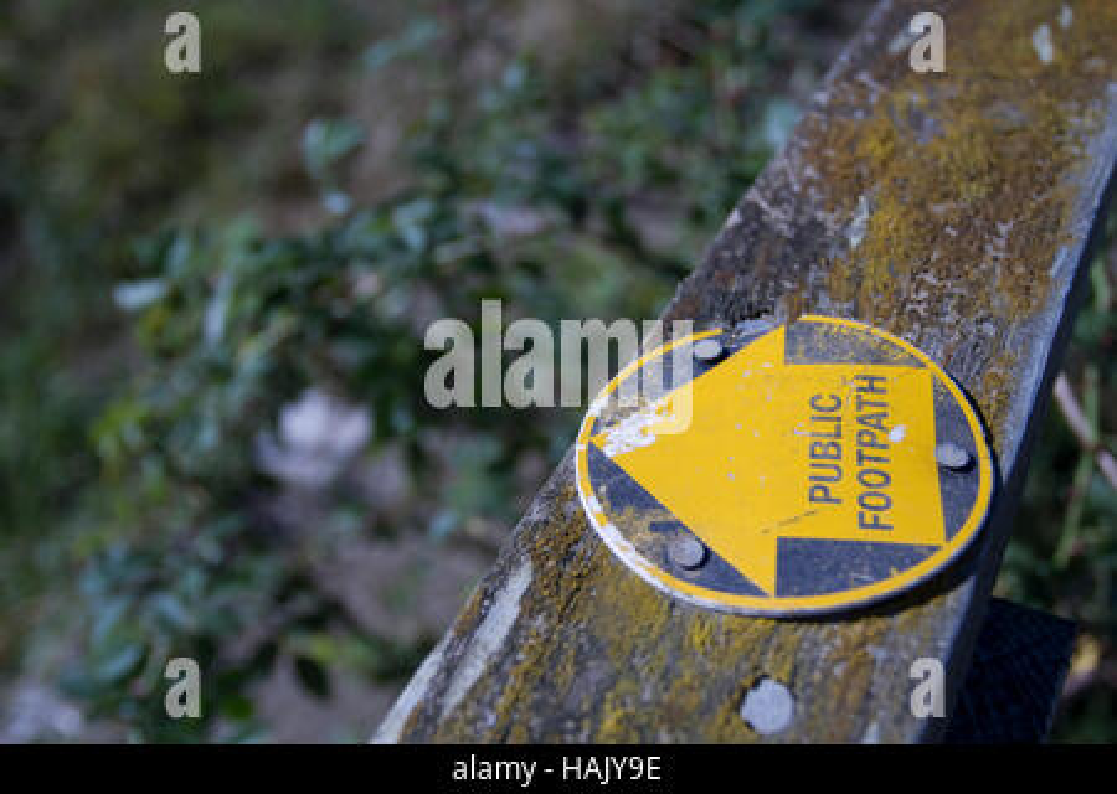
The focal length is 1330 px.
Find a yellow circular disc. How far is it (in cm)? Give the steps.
Position in the image: (785, 465)
Endpoints: (577, 465), (989, 470)
Span in the image = sqrt((989 - 577)^2 + (470 - 465)^2) = 412 px
True span: about 7.4 cm
Depth = focal length * true span / span in the image = 1330 * 7.4 / 412 = 23.9 cm
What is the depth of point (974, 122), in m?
0.29
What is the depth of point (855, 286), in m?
0.26
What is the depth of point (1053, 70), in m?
0.30
